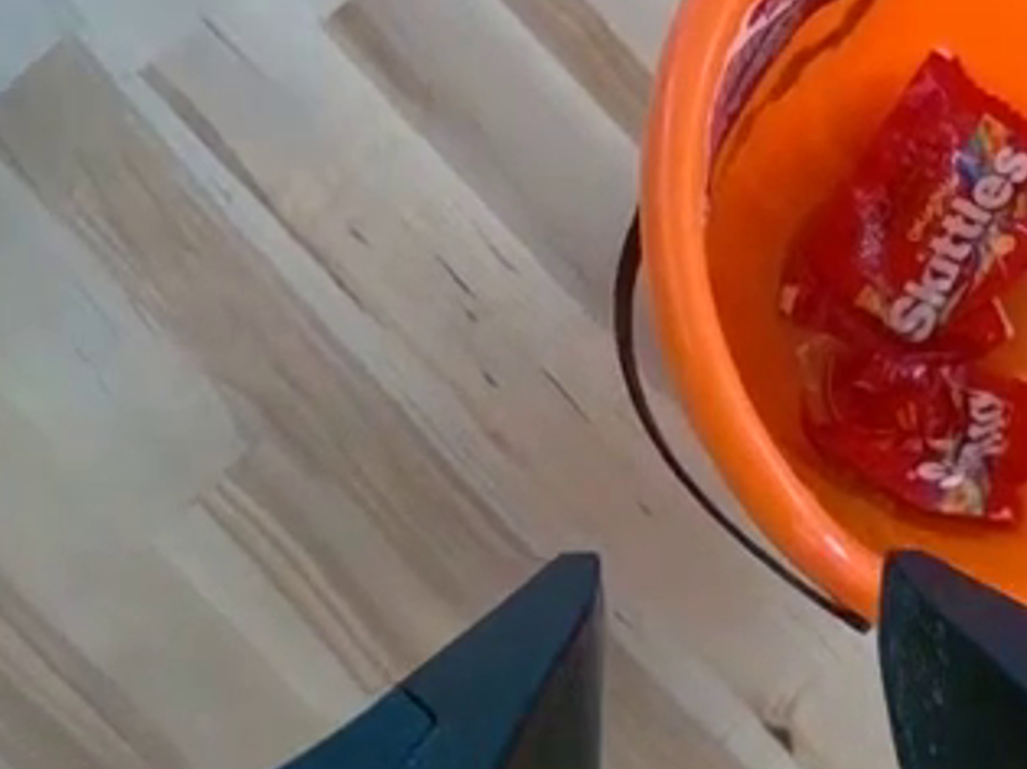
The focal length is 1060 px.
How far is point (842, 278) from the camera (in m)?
0.297
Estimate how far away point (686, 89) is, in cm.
17.5
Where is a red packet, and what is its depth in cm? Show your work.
Position in the image: (950, 206)
Endpoints: (863, 339), (1025, 118)
Size in pixels = √((1025 − 863)² + (339 − 118)²) = 274 px
Actual size ≈ 7.3 cm
Distance = focal length × actual size / size in pixels = 1060 × 7.3 / 274 = 28.2 cm
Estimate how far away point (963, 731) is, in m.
0.084
